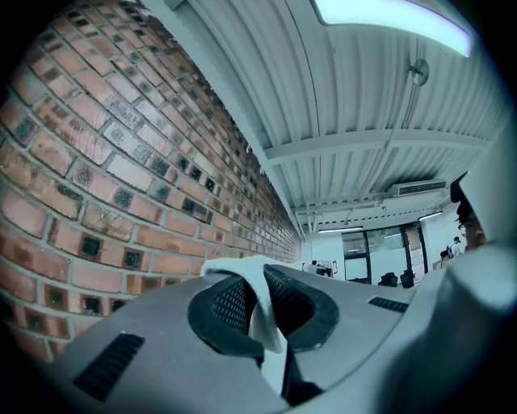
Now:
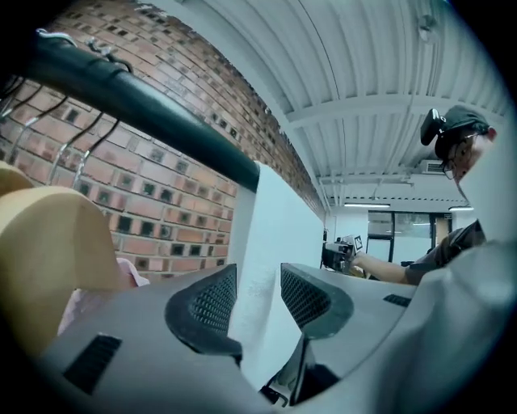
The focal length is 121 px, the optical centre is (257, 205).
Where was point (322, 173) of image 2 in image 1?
[296, 204]
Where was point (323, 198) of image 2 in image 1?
[298, 227]
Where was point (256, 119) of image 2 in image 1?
[237, 161]
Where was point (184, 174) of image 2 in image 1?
[140, 269]
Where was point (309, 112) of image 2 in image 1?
[288, 149]
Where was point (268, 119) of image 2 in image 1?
[249, 159]
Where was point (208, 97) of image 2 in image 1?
[176, 132]
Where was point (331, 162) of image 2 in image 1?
[305, 194]
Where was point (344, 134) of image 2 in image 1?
[320, 169]
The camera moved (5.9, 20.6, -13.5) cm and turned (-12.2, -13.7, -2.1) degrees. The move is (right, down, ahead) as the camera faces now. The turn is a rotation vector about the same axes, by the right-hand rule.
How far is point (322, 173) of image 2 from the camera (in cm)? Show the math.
Match in image 1: (296, 204)
Lens distortion: too large to triangulate
Depth by eye ≈ 247.5 cm
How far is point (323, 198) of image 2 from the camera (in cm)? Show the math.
Match in image 1: (298, 227)
Lens distortion: small
Corrected for the turn = (298, 227) rotated by (12.2, 13.7, 2.1) degrees = (332, 204)
Parallax in x = 332 - 323 = 9 px, too small to triangulate
Depth by eye ≈ 289.9 cm
